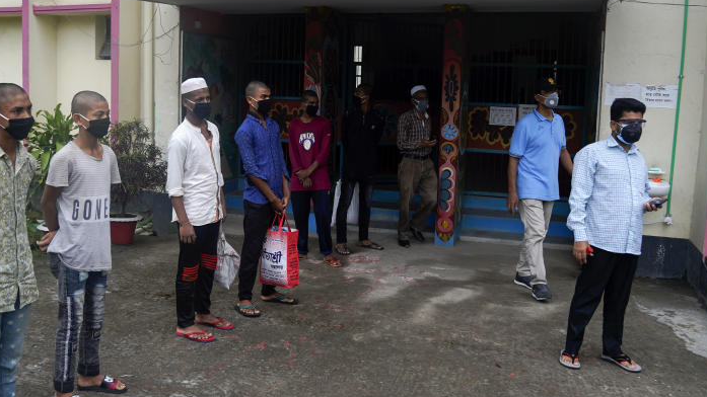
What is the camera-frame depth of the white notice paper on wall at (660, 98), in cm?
708.2
